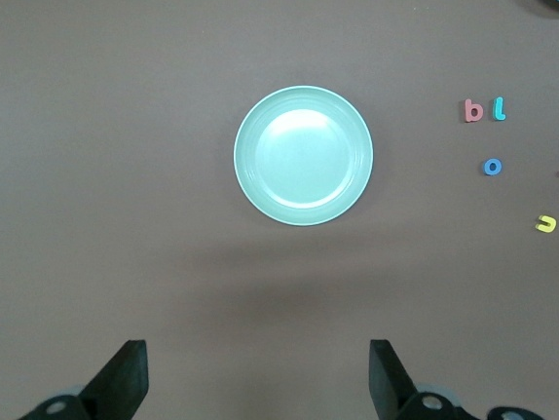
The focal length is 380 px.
Find the distance between the spot at x=137, y=271 and the camera. 23.3 in.
Camera-to-spot at x=150, y=128 range? 22.0 in.
Depth of the spot at x=322, y=126 from the viewer? 21.6 in.
Find the distance between the spot at x=447, y=226 and the camera. 22.5 in.
What's the as-the-crow-flies distance from the spot at x=137, y=271 to the spot at x=8, y=210? 8.7 in.
Compute the depth of the spot at x=374, y=268 in camera coordinates. 22.9 in.
Let me check the distance from the spot at x=374, y=268 to the spot at x=322, y=126. 9.1 in.
Can you tell how far the spot at x=307, y=341 is from the camera? 23.7 in.
